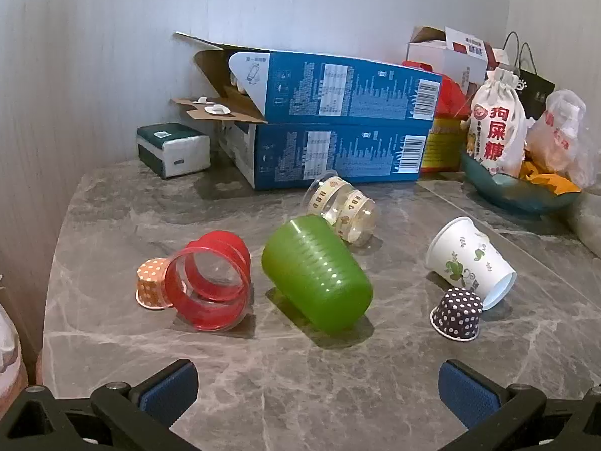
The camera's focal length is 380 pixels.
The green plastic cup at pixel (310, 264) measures 6.1 cm across.
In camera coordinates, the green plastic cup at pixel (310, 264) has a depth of 28.7 cm.
